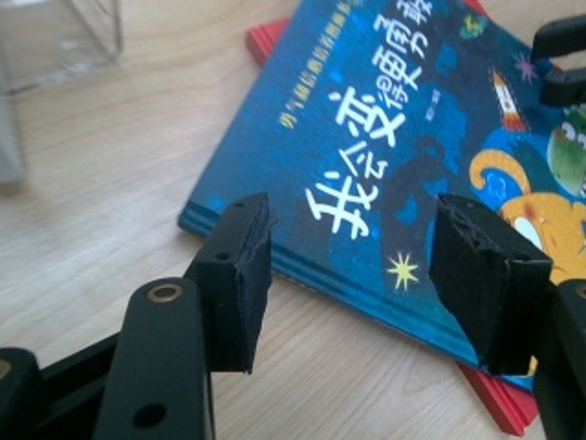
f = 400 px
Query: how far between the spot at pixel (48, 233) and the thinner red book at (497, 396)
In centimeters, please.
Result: 21.6 cm
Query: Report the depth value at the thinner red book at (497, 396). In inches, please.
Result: 7.5 in
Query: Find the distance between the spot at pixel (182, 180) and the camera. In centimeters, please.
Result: 18.6 cm
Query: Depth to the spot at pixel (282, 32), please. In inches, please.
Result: 8.4 in
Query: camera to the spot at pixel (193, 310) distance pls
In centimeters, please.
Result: 6.7 cm
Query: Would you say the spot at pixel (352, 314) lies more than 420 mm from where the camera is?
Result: no
